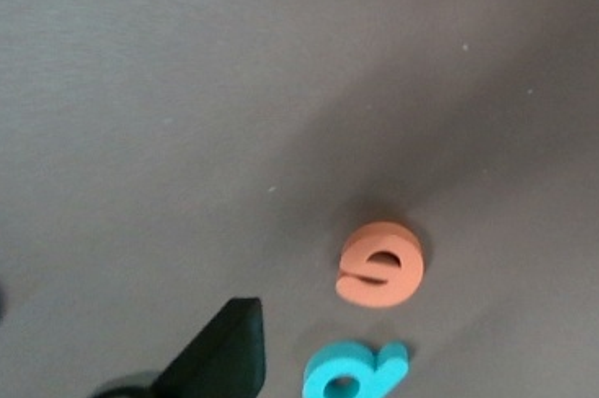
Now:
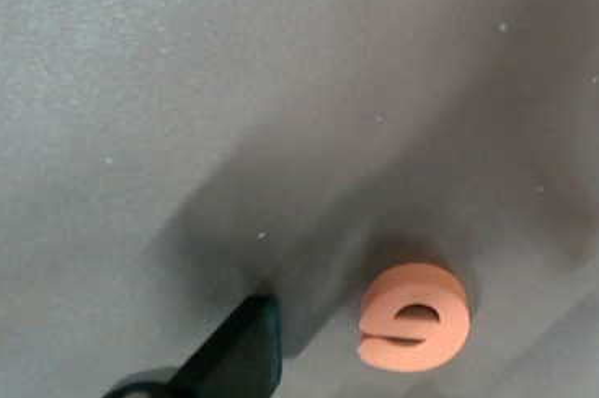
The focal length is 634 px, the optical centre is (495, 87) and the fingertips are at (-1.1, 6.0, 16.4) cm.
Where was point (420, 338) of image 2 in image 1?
[384, 279]
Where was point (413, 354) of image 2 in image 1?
[378, 293]
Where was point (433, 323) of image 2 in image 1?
[395, 269]
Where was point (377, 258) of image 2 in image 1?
[359, 212]
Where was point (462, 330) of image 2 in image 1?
[417, 277]
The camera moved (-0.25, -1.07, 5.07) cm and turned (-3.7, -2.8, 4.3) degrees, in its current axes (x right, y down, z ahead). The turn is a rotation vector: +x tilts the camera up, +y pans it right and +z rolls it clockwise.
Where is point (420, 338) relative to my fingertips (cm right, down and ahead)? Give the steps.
In image 1: (384, 279)
Lens distortion: small
With the camera's turn undone = (384, 279) rotated by (3.7, 2.8, -4.3) degrees = (430, 240)
Shift in y = 240 - 338 = -98 px
Pixels from centre = 240 - 87 = 153 px
Depth = (focal length · move down - pixels from centre · move ahead) / shift = (634 · (-1.07) - 153 · 5.07) / (-98) = (-678.38 - 775.71) / (-98) = -1454.09 / (-98) = 14.8 cm
Right of the camera = (x - centre x) · depth / focal length = (420 - 495) · 14.8 / 634 = -1.8 cm
Down from the camera = (y - centre y) · depth / focal length = (338 - 87) · 14.8 / 634 = 5.9 cm
Offset = (right, down, depth) - fingertips = (-1.8, 5.9, 14.8) - (-1.1, 6.0, 16.4) = (-0.7, -0.1, -1.6) cm
Is that point where the fingertips would close? yes
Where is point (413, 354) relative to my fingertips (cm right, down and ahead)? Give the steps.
In image 1: (378, 293)
Lens distortion: small
With the camera's turn undone = (378, 293) rotated by (3.7, 2.8, -4.3) degrees = (425, 254)
Shift in y = 254 - 354 = -100 px
Pixels from centre = 254 - 87 = 167 px
Depth = (focal length · move down - pixels from centre · move ahead) / shift = (634 · (-1.07) - 167 · 5.07) / (-100) = (-678.38 - 846.69) / (-100) = -1525.07 / (-100) = 15.3 cm
Right of the camera = (x - centre x) · depth / focal length = (413 - 495) · 15.3 / 634 = -2.0 cm
Down from the camera = (y - centre y) · depth / focal length = (354 - 87) · 15.3 / 634 = 6.4 cm
Offset = (right, down, depth) - fingertips = (-2.0, 6.4, 15.3) - (-1.1, 6.0, 16.4) = (-0.9, 0.4, -1.1) cm
Is that point where the fingertips would close? yes
